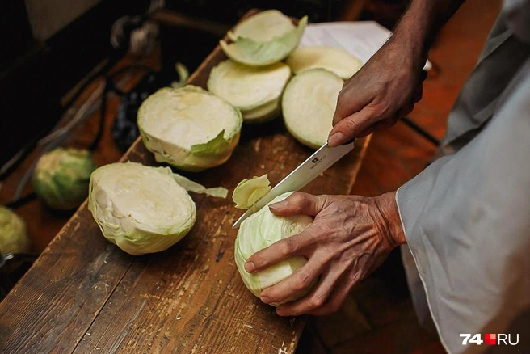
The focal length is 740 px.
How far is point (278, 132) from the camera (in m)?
1.116
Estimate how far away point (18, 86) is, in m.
1.283
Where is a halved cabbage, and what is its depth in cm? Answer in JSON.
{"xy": [263, 238], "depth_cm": 86.6}
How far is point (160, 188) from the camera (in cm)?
94.9
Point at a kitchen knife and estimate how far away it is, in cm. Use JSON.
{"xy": [301, 175], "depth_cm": 94.4}
